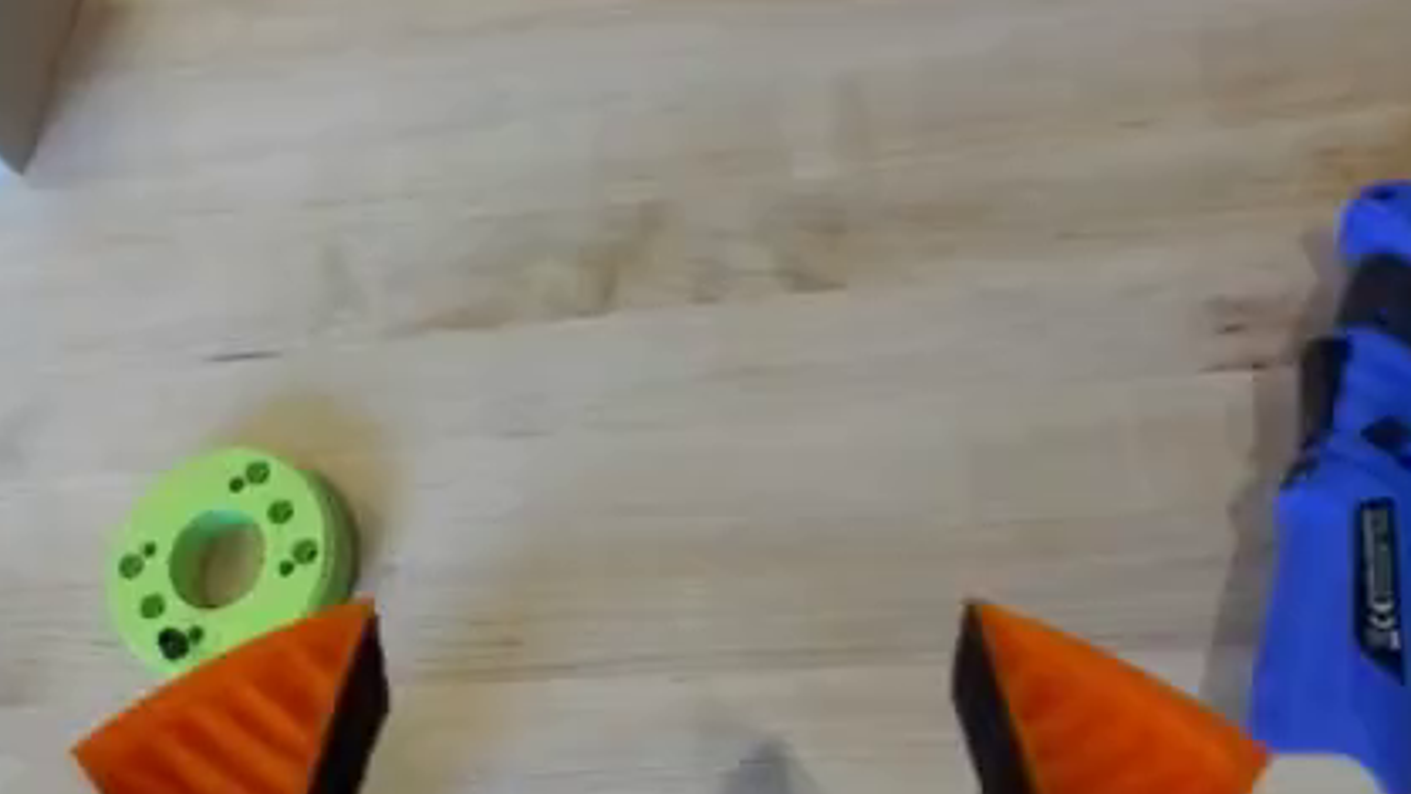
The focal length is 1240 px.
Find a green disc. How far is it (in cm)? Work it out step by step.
Position in the image: (237, 505)
Opposite edges: (108, 601), (336, 499)
Span in the image = √((336 − 108)² + (601 − 499)²) = 250 px
Physical span ≈ 9.2 cm
Distance = focal length × physical span ÷ span in the image = 1240 × 9.2 ÷ 250 = 45.6 cm
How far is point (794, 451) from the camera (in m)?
0.427
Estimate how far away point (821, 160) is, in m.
0.456
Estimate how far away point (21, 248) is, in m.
0.527
